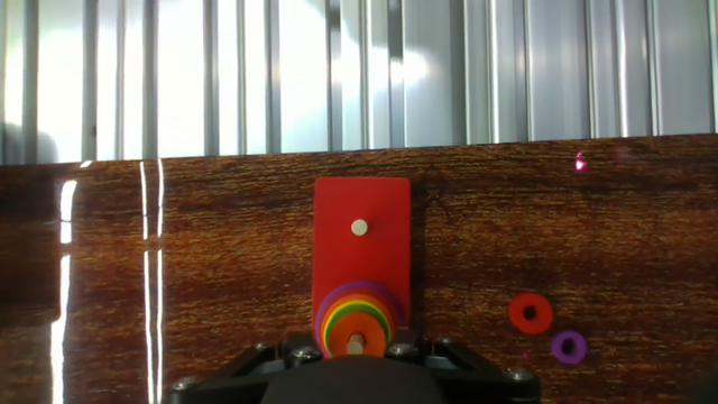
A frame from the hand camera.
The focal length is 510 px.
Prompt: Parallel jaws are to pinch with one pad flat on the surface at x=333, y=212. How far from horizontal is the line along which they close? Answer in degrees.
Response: 87 degrees.

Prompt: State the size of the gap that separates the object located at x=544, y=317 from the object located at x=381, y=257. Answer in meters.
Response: 0.060 metres.

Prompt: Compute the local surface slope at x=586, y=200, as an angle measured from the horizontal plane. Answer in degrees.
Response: 0 degrees.

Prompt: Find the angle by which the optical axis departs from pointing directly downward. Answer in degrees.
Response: 4 degrees.

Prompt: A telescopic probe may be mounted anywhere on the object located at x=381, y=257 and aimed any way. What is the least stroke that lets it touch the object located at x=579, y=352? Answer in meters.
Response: 0.087 metres.

